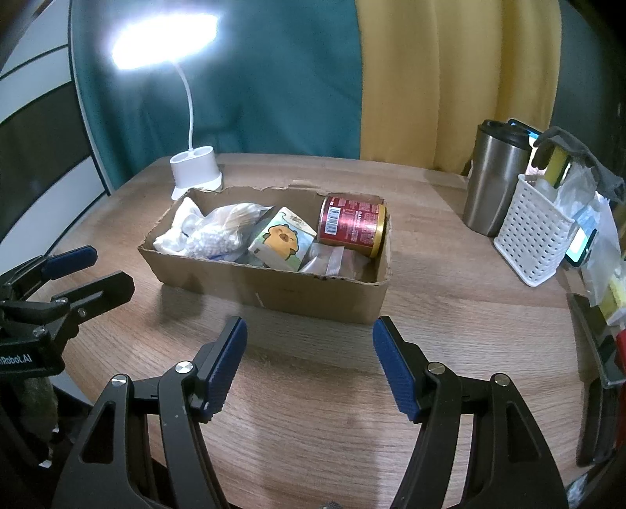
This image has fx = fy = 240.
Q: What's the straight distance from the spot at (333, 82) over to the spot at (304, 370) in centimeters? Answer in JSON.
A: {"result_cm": 47.7}
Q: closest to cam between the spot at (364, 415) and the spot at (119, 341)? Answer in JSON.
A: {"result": "spot at (364, 415)"}
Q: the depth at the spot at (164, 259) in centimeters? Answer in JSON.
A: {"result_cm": 21.2}
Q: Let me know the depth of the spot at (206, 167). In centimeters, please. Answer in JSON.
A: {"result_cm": 40.9}
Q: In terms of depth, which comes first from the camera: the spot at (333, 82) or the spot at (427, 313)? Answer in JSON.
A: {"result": "spot at (427, 313)"}
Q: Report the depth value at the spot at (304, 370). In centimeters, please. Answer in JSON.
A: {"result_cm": 19.3}
